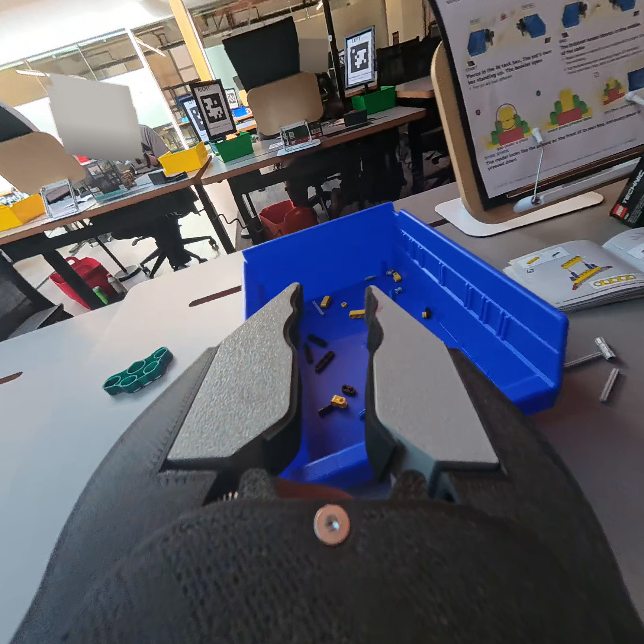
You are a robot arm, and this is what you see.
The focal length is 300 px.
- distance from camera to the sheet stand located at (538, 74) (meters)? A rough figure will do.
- roughly 0.36 meters
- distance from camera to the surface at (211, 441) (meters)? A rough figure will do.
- roughly 0.07 meters
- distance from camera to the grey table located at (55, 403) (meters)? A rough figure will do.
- roughly 0.44 meters
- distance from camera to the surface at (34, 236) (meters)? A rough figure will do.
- roughly 1.65 meters
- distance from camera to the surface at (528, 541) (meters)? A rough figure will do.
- roughly 0.05 meters
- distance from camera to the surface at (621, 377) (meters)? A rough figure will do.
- roughly 0.25 meters
